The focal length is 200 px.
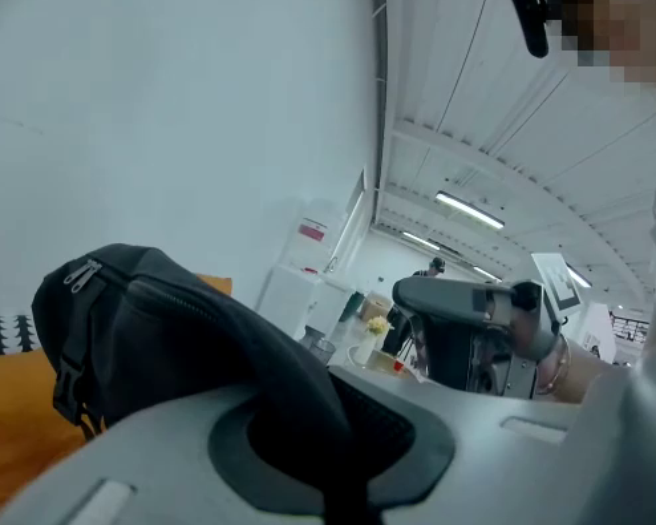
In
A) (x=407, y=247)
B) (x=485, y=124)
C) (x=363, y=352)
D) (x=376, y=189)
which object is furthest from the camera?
(x=407, y=247)

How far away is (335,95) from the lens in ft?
3.517

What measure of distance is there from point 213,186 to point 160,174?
0.674ft

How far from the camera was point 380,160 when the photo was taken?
311.9 centimetres

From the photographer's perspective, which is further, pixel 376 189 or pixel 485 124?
pixel 376 189

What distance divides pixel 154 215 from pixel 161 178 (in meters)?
0.107

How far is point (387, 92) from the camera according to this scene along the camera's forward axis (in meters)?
1.608

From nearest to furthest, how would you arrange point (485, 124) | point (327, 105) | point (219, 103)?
point (219, 103), point (327, 105), point (485, 124)

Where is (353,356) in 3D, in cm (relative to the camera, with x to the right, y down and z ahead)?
(18.3, 65.9, 131.3)

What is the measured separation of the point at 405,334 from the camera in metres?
2.836

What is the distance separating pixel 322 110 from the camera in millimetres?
1037

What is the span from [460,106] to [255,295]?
254.7 cm

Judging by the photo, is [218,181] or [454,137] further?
[454,137]

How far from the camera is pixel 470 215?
3572 mm

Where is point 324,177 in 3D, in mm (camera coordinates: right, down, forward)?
(-24, -664, 1500)

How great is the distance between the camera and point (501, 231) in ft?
11.194

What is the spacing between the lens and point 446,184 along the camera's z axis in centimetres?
300.4

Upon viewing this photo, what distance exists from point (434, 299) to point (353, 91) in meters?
1.754

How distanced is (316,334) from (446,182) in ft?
10.209

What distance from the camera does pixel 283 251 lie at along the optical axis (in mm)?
1334

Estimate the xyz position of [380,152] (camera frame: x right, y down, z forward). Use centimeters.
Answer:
(82.3, -173.1, 288.8)

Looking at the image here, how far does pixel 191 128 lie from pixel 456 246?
5.913m

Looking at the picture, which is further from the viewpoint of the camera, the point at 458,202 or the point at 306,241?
the point at 458,202
